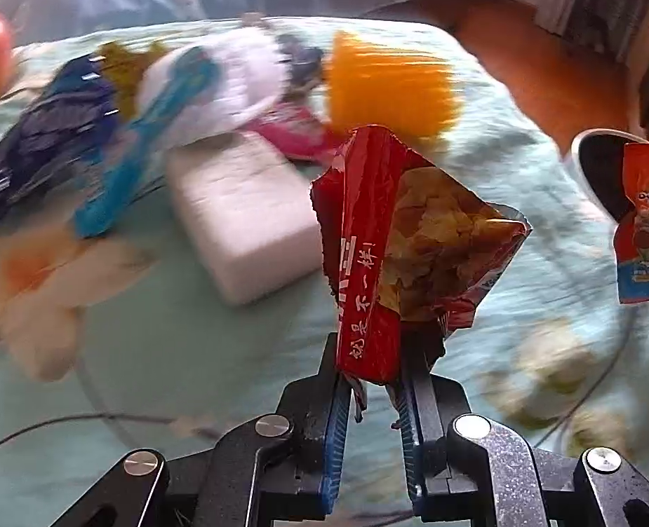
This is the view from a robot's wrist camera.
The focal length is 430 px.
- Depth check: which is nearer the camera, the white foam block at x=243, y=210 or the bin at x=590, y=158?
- the white foam block
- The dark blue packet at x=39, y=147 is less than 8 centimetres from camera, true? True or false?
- false
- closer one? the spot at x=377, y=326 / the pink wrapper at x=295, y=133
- the spot at x=377, y=326
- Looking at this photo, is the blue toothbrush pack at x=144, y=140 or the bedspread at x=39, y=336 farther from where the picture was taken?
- the blue toothbrush pack
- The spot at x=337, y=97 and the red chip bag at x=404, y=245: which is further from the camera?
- the spot at x=337, y=97
